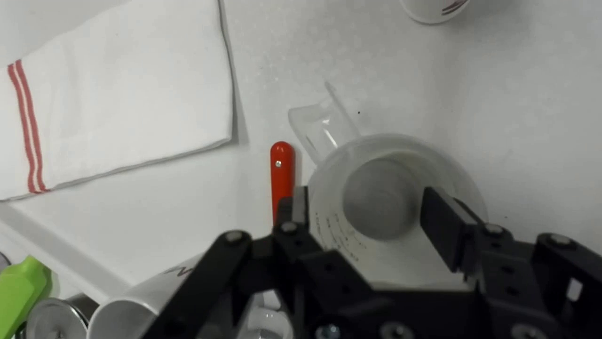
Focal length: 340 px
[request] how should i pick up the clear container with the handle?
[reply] grip it by its handle or gently by the sides, and keep it level in case there's something in it.
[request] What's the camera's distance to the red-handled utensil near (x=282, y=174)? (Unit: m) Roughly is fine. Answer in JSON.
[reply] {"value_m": 0.26}
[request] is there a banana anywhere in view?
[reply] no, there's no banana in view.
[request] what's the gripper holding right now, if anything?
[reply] it doesn't look like it's holding anything, though its fingers are open around the clear plastic container.
